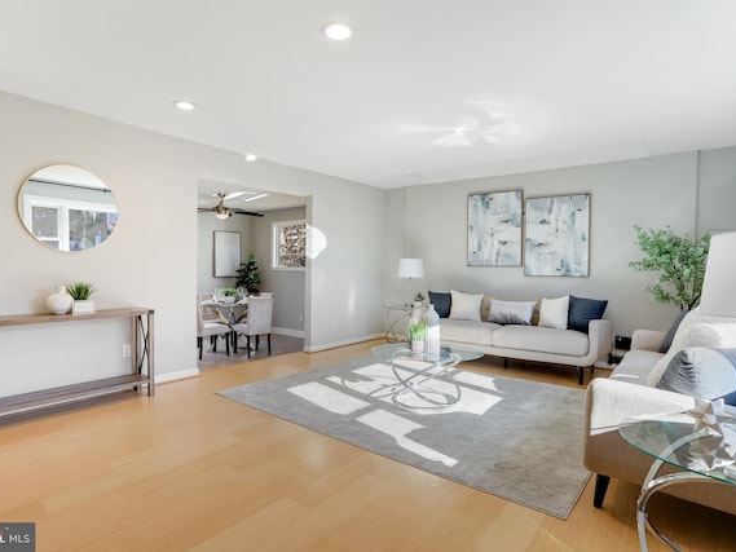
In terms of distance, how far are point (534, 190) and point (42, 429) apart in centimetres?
576

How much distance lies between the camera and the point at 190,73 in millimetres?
2931

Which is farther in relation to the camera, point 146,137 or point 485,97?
point 146,137

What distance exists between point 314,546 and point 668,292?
454 centimetres

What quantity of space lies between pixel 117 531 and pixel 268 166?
423 centimetres

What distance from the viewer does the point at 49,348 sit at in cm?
355

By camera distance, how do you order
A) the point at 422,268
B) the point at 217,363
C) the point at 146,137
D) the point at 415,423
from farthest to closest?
the point at 422,268, the point at 217,363, the point at 146,137, the point at 415,423

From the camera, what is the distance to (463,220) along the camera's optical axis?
641cm

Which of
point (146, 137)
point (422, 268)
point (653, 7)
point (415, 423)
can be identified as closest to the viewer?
point (653, 7)

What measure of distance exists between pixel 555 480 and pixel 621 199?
3.87 meters

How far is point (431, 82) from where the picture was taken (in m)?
3.08

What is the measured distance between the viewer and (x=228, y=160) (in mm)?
4872

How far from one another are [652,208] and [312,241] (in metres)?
4.14

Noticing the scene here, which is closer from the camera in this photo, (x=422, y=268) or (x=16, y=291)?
(x=16, y=291)

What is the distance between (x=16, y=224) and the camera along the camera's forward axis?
11.0 ft

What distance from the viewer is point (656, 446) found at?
1.58 meters

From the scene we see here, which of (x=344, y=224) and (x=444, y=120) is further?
(x=344, y=224)

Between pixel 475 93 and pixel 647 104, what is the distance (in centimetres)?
139

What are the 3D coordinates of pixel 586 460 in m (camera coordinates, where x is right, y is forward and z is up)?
(1.13, 2.26, -0.96)

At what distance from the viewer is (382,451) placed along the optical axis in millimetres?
2846

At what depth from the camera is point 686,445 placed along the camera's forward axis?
159 centimetres

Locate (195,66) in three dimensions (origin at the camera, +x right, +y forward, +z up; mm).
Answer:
(-1142, 2841, 1390)

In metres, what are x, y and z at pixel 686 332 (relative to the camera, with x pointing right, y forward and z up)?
(1.92, 2.65, -0.34)
